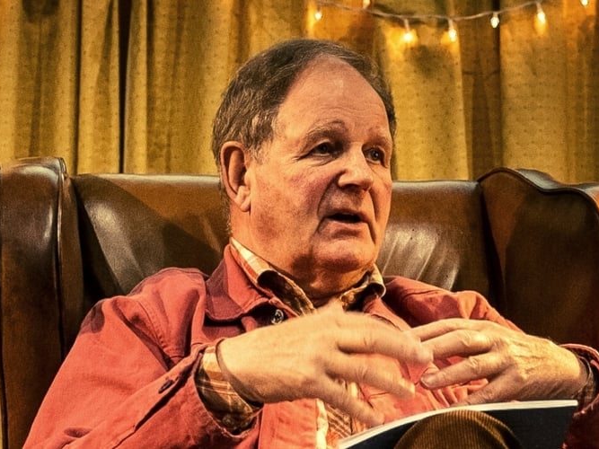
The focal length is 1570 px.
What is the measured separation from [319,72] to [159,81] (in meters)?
1.44

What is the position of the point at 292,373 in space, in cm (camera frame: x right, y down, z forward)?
(-1, 15, 155)

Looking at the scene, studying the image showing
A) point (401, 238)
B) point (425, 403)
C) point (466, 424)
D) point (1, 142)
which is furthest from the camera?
point (1, 142)

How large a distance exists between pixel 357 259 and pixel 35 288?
0.44 m

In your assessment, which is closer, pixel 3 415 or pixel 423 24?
pixel 3 415

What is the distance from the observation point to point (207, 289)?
2.32 metres

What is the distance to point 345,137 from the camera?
2.26 meters

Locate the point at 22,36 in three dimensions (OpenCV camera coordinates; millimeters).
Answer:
(-631, -429, 3597)

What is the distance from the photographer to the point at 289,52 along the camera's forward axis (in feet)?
7.80

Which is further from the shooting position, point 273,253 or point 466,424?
point 273,253

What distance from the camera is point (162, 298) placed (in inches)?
86.2

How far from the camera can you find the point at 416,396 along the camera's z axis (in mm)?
2158

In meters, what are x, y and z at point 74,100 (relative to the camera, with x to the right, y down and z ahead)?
(-0.51, -0.29, 3.61)

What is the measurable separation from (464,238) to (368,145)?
0.63 meters

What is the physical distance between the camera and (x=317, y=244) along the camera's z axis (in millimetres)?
2199

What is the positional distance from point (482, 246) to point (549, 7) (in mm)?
1214

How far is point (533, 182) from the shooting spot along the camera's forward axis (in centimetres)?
273

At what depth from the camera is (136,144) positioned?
3.60 meters

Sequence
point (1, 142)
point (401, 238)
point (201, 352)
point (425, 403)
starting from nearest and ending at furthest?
point (201, 352), point (425, 403), point (401, 238), point (1, 142)

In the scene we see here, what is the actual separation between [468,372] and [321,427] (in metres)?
0.35

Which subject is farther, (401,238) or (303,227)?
(401,238)

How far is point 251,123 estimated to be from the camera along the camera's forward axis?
2.35 metres

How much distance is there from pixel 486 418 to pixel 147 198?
1.36 metres
